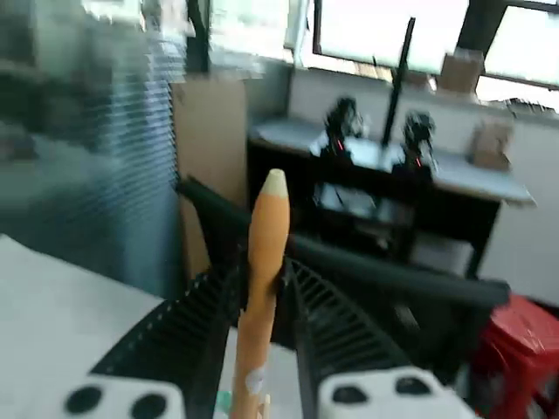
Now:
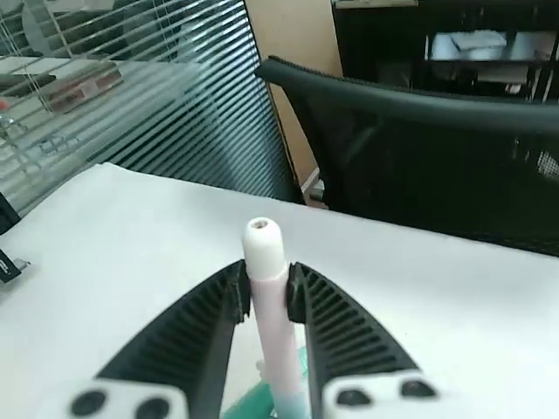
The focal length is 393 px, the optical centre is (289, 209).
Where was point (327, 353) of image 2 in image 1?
on the gripper
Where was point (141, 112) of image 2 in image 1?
[42, 186]
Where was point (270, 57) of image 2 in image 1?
[188, 175]
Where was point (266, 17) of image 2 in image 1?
[188, 134]
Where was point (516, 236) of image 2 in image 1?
hidden
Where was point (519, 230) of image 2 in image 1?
hidden
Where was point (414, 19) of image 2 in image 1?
[310, 168]
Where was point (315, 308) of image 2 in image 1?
on the gripper
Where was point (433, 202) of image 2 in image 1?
hidden
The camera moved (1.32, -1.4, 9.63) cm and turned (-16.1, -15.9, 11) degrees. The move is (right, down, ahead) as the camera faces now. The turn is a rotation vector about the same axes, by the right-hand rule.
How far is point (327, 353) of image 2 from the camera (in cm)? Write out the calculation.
Same point in image 1: it moves with the camera, so can't triangulate
Depth by eye ≈ 9.2 cm
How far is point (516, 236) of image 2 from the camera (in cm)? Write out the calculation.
Same point in image 1: hidden, so can't triangulate
Depth by eye ≈ 53.6 cm
